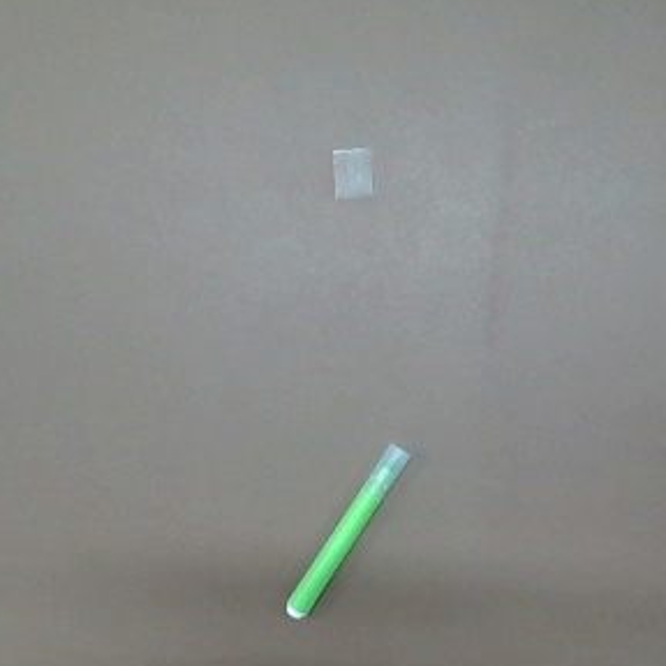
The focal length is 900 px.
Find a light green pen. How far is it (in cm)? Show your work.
Location: (324, 565)
Edges: (291, 617), (401, 448)
Span in the image = √((401 − 291)² + (617 − 448)²) = 202 px
True span ≈ 13.2 cm
Distance = focal length × true span / span in the image = 900 × 13.2 / 202 = 58.8 cm
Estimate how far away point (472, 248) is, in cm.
56.6
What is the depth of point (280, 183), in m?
0.569
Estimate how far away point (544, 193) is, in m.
0.559
